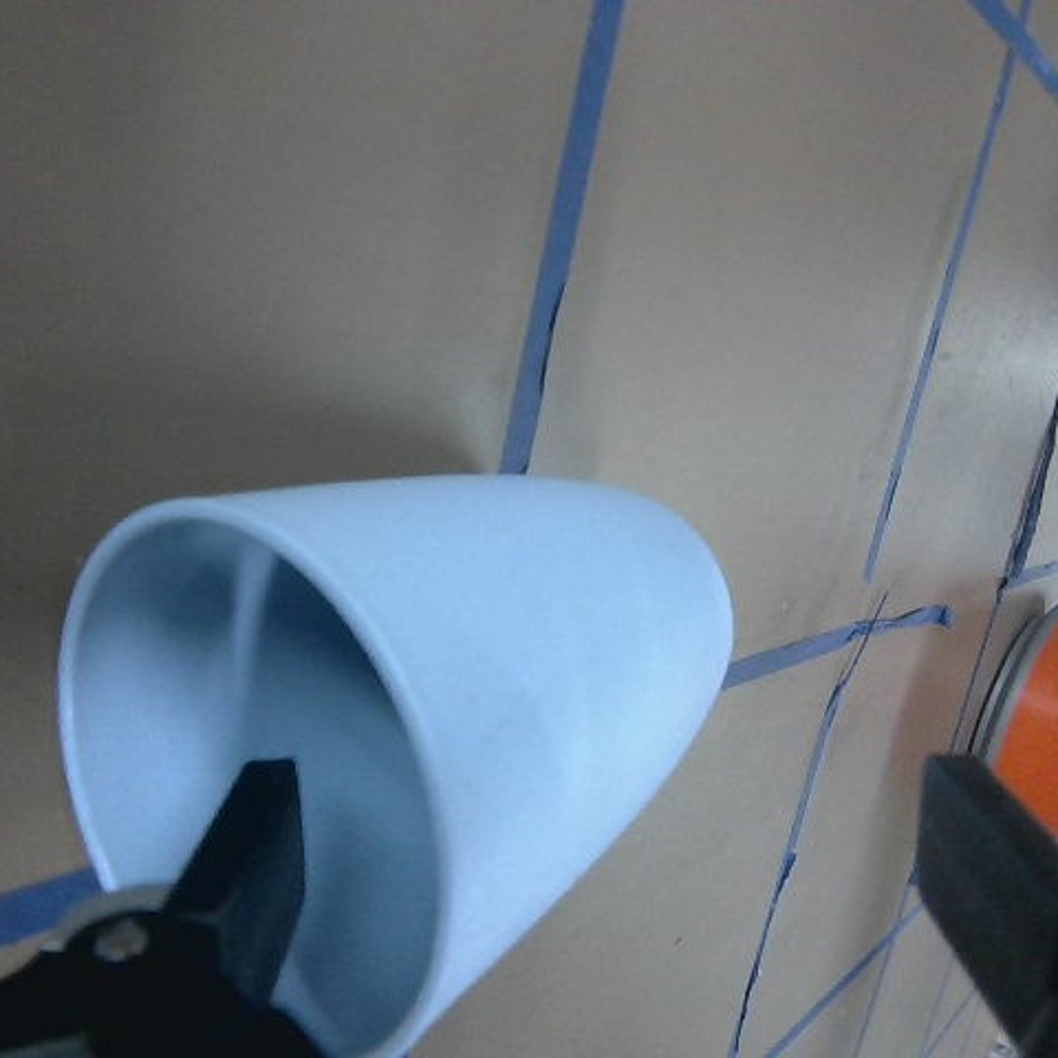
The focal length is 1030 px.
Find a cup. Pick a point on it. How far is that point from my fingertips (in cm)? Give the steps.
Where the fingertips would meet: pixel (608, 775), depth ≈ 15.9 cm
Cup: pixel (483, 660), depth ≈ 13.1 cm
Ahead = object depth − fingertip depth = 13.1 − 15.9 = -2.8 cm
Right of the fingertips ≈ -1.8 cm
Down from the fingertips ≈ -2.1 cm
Distance = √(ahead² + right² + down²) = √((-2.8)² + (-1.8)² + (-2.1)²) = 3.9 cm
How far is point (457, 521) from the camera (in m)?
0.147
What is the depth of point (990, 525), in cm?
55.5
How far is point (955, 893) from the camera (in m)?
0.131
